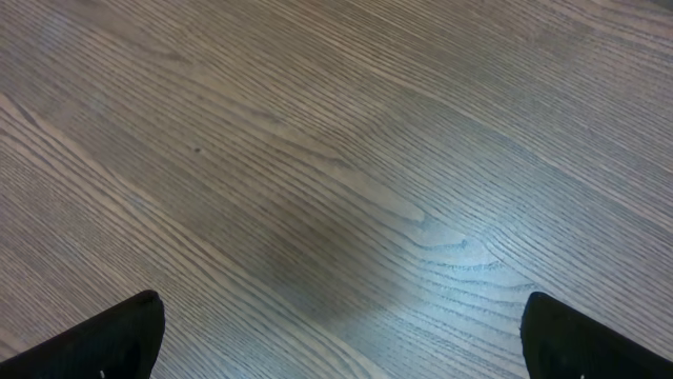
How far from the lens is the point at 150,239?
29.4 centimetres

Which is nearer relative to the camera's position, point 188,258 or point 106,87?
point 188,258

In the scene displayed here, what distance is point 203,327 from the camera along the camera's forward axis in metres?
0.282

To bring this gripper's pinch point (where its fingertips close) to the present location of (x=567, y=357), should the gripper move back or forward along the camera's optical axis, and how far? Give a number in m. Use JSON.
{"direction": "back", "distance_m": 0.024}

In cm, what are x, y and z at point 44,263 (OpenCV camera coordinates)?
(-26.1, 6.5, 30.0)

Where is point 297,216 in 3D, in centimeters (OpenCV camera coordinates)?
(-3.4, 2.1, 28.6)

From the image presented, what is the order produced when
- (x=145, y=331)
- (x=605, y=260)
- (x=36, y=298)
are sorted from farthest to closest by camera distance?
(x=36, y=298), (x=605, y=260), (x=145, y=331)

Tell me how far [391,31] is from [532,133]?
0.147m

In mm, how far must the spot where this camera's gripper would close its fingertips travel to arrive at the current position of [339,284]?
186

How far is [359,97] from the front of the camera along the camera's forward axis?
11.58 inches

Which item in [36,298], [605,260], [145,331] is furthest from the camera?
[36,298]

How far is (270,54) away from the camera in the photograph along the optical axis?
305mm

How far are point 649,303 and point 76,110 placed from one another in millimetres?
510

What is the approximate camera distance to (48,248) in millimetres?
302

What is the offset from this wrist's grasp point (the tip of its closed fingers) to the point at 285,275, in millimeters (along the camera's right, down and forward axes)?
(-42, 36, 186)

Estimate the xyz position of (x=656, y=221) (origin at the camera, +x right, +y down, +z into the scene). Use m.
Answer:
(0.248, 0.024, 0.263)

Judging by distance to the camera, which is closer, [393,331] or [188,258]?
[393,331]

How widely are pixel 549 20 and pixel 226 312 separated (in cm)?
36.7

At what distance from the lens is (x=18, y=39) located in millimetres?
329

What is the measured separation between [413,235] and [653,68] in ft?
0.784

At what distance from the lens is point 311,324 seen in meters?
0.275

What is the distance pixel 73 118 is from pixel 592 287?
0.468 m

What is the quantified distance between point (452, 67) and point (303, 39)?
0.133 meters

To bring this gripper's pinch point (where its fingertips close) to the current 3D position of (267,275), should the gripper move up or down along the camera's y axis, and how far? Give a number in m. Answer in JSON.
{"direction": "down", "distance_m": 0.036}

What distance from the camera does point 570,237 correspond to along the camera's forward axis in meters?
0.267

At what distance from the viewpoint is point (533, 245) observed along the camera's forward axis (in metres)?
0.268

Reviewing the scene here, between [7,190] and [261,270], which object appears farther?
[7,190]
